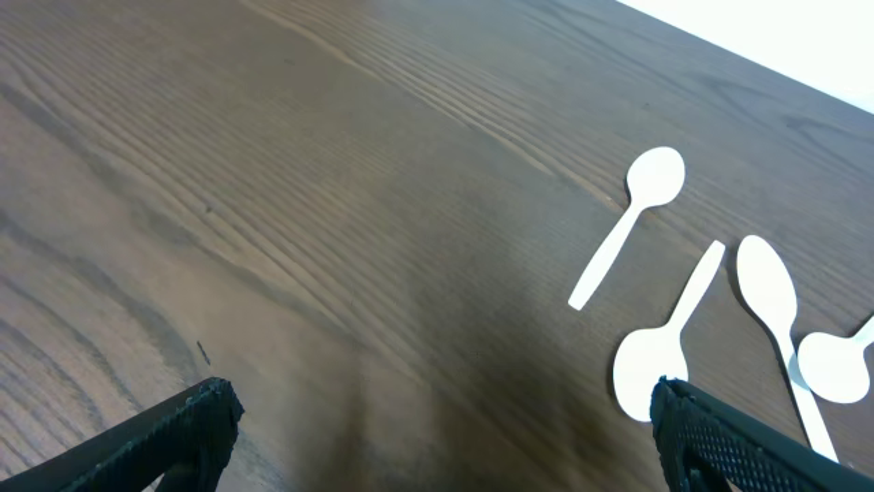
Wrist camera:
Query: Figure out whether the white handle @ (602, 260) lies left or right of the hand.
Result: right
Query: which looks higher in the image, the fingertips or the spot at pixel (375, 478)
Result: the fingertips
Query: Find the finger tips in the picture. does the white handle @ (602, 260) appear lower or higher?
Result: higher
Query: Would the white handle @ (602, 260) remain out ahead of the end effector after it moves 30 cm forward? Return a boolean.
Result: false
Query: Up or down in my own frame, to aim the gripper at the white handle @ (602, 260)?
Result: down
